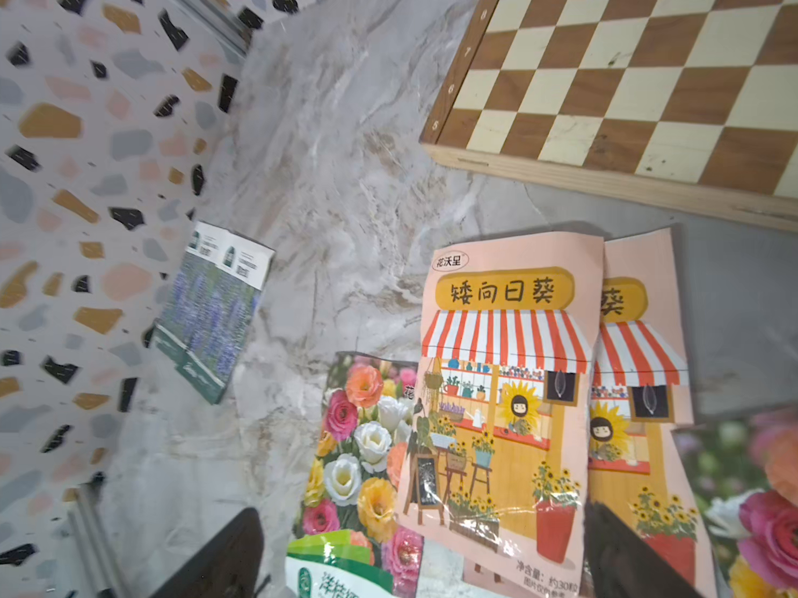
What forward distance along the gripper's pointing direction separates the fingertips from the flower packet @ (354, 555), in centimetres? Use a full sentence.
Answer: Along the gripper's pointing direction, the flower packet @ (354, 555) lies ahead of the fingertips by 9.1 centimetres.
Looking down the gripper's axis, how far ahead of the tips is the wooden chessboard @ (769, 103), in centimetres? Use a full sentence.
Answer: The forward distance from the fingertips along the tool axis to the wooden chessboard is 10.5 centimetres.
In this camera frame, is the wooden chessboard above or below where the gripper is pointing, i.e. should it move up or down? Use a full sentence.
Answer: In the wrist camera image, pointing straight at the wooden chessboard requires the gripper to move up.
Does the robot need to move its hand up or down, as its camera sees things, to point at the flower packet @ (354, 555)? Use a full sentence.
Answer: To point straight at the flower packet @ (354, 555), the robot's hand shifts in its camera picture down.
How far apart sideways are the gripper tips and the flower packet @ (354, 555), and in what direction, in centimetres? Use a full sentence.
Answer: In the left-right direction, the flower packet @ (354, 555) is displaced from the claw by 4.9 centimetres left.
L/R offset to the wooden chessboard from the tips, in centimetres? Use a full sentence.
Answer: The side offset from the fingertips to the wooden chessboard works out to 13.8 centimetres right.
